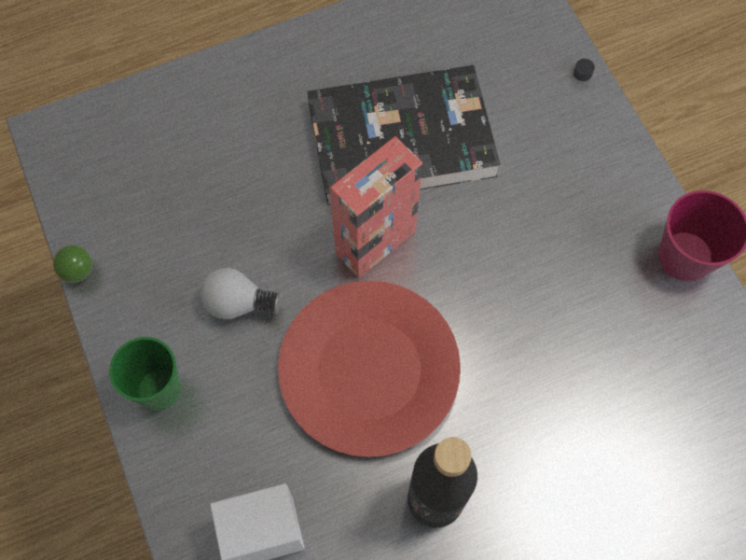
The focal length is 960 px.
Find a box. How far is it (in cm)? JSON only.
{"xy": [376, 206], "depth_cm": 96.2}
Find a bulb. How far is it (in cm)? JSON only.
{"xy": [235, 295], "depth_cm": 103.4}
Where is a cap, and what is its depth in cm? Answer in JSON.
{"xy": [584, 69], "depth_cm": 118.3}
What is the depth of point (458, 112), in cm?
114.3
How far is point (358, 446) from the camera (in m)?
1.010
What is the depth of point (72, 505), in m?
1.801
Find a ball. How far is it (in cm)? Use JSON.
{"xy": [72, 263], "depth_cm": 105.9}
